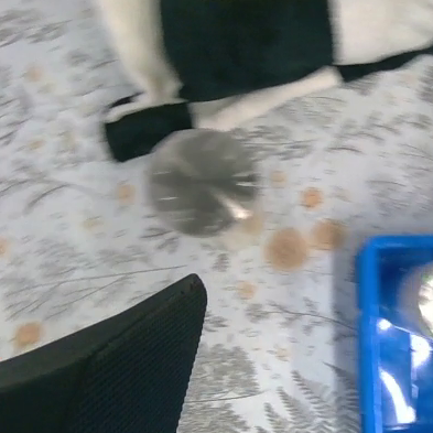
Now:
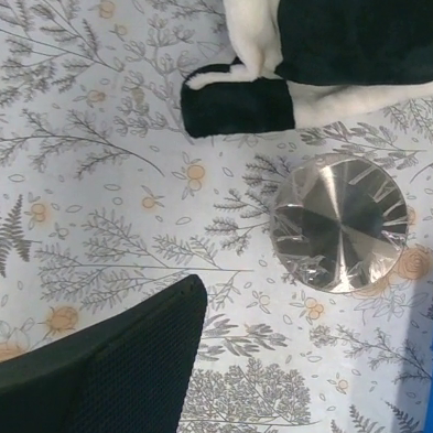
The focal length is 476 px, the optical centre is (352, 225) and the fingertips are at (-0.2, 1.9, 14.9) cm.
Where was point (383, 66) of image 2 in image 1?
[254, 70]
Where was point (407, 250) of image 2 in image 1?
[319, 225]
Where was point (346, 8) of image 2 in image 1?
[202, 27]
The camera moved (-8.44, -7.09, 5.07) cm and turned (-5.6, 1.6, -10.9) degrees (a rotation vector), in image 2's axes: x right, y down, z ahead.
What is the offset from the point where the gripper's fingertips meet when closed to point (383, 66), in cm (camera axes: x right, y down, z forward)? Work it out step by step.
Match in image 1: (254, 70)
Lens distortion: small
Corrected for the turn = (254, 70) rotated by (5.6, -1.6, 10.9) degrees = (273, -2)
Disparity in x = 273 - 383 = -110 px
Pixels from centre = 273 - 352 = -79 px
Depth = (focal length * move right - pixels from centre * move ahead) / disparity = (476 * (-8.44) - (-79) * 5.07) / (-110) = (-4017.44 - (-400.53)) / (-110) = -3616.91 / (-110) = 32.9 cm
Right of the camera = (x - centre x) * depth / focal length = (383 - 352) * 32.9 / 476 = 2.1 cm
Down from the camera = (y - centre y) * depth / focal length = (66 - 225) * 32.9 / 476 = -11.0 cm
From the fingertips = (right, down, depth) - fingertips = (2.1, -11.0, 32.9) - (-0.2, 1.9, 14.9) = (2.3, -12.9, 18.0) cm
Is that point where the fingertips would close? no
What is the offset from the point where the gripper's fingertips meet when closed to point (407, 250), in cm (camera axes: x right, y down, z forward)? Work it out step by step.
Match in image 1: (319, 225)
Lens distortion: small
Corrected for the turn = (319, 225) rotated by (5.6, -1.6, 10.9) degrees = (311, 171)
Disparity in x = 311 - 407 = -96 px
Pixels from centre = 311 - 352 = -41 px
Depth = (focal length * move right - pixels from centre * move ahead) / disparity = (476 * (-8.44) - (-41) * 5.07) / (-96) = (-4017.44 - (-207.87)) / (-96) = -3809.57 / (-96) = 39.7 cm
Right of the camera = (x - centre x) * depth / focal length = (407 - 352) * 39.7 / 476 = 4.6 cm
Down from the camera = (y - centre y) * depth / focal length = (250 - 225) * 39.7 / 476 = 2.1 cm
From the fingertips = (right, down, depth) - fingertips = (4.6, 2.1, 39.7) - (-0.2, 1.9, 14.9) = (4.8, 0.2, 24.8) cm
Is that point where the fingertips would close? no
